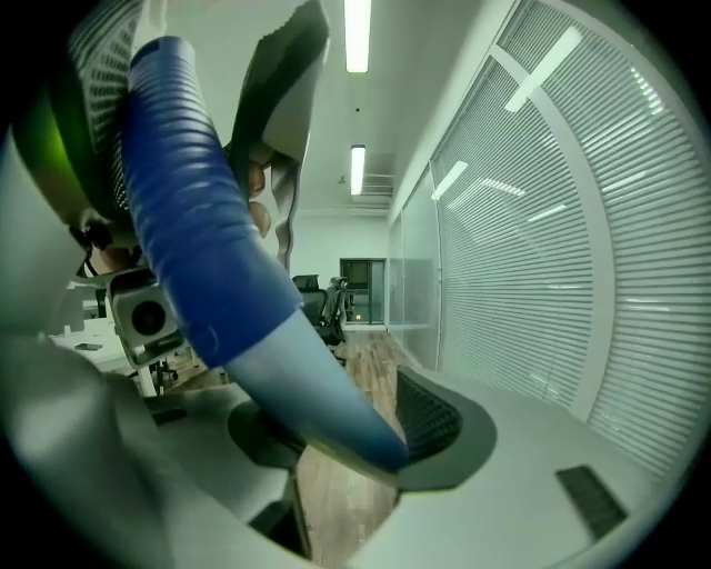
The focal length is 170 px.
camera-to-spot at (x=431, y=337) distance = 1.68 metres
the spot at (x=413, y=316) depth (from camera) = 2.27 metres
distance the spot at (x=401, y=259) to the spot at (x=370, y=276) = 1.63 metres
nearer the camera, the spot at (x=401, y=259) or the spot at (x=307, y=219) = the spot at (x=401, y=259)
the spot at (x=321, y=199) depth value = 4.01 metres
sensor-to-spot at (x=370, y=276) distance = 4.45 metres
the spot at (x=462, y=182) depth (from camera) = 1.06 metres
